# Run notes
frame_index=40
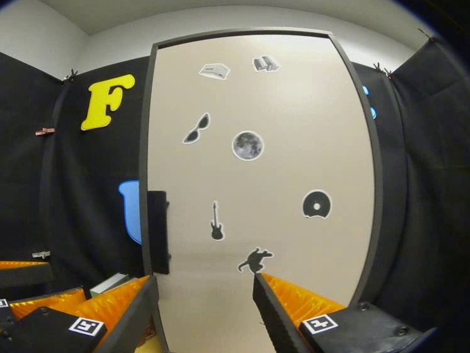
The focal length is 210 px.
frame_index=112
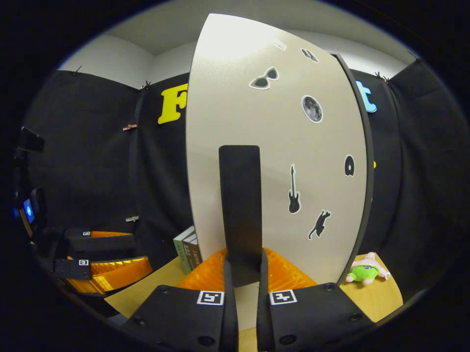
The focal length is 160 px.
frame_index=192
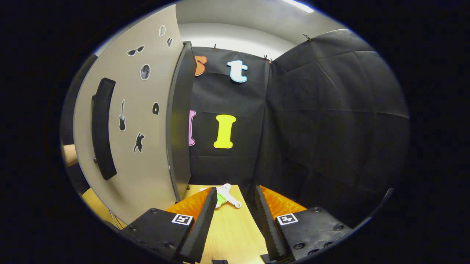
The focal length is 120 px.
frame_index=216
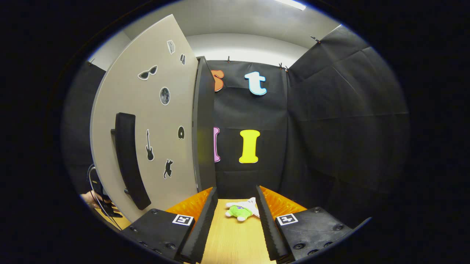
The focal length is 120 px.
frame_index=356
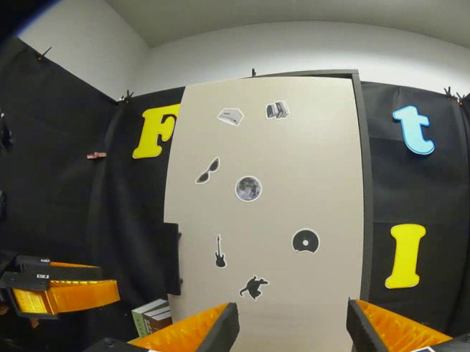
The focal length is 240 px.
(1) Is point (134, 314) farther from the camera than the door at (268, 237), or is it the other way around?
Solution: Point (134, 314)
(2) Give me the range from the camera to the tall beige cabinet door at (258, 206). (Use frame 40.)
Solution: 269 mm
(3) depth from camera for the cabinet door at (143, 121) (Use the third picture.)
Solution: 208 mm
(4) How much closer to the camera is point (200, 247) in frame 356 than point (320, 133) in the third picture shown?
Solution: 98 mm
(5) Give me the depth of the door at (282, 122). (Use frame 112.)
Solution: 143 mm
